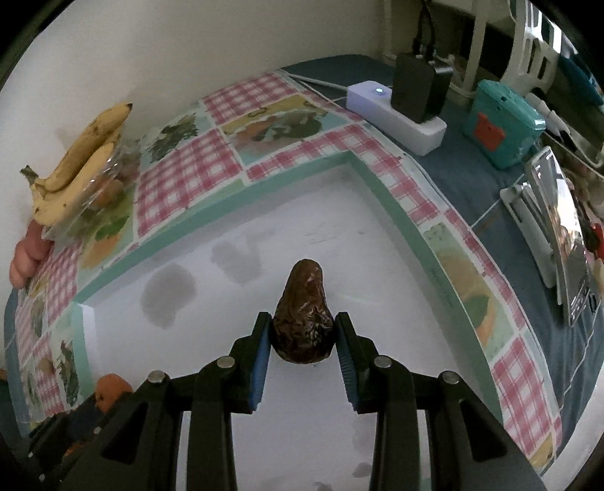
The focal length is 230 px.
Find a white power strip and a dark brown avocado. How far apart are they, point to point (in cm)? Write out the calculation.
White power strip: at (398, 125), depth: about 18.9 cm
Dark brown avocado: at (302, 319), depth: about 10.6 cm
Offset in the image plane: about 18.8 cm
Depth offset = 18.9 - 10.6 = 8.3 cm
Total distance = sqrt(offset in the image plane^2 + depth offset^2) = sqrt(18.8^2 + 8.3^2) = 20.6 cm
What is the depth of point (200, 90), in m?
0.288
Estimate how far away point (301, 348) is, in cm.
10.5
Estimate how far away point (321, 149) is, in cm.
19.4
